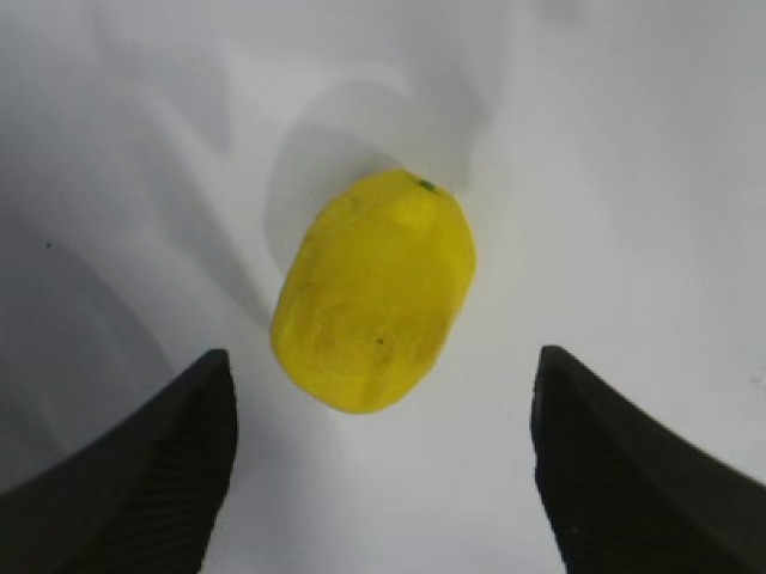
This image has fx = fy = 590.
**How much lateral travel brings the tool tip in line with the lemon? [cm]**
For the lemon: 0.1 cm to the right.

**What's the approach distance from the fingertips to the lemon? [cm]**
Still 2.8 cm.

